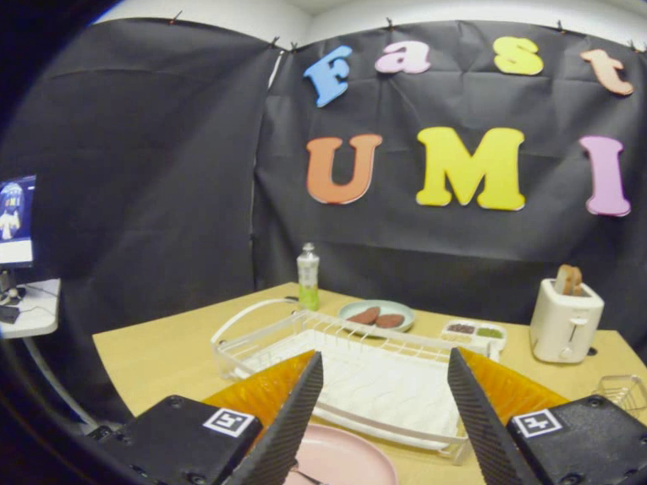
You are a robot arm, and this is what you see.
The spot at pixel <461, 242> — depth, in cm? Round it.
Answer: about 75 centimeters
Less than 100 centimeters between the lens and the spot at pixel <472, 236>?
Answer: yep
Compared with the spot at pixel <228, 112>, is the spot at pixel <430, 172> farther from the camera?
Answer: nope
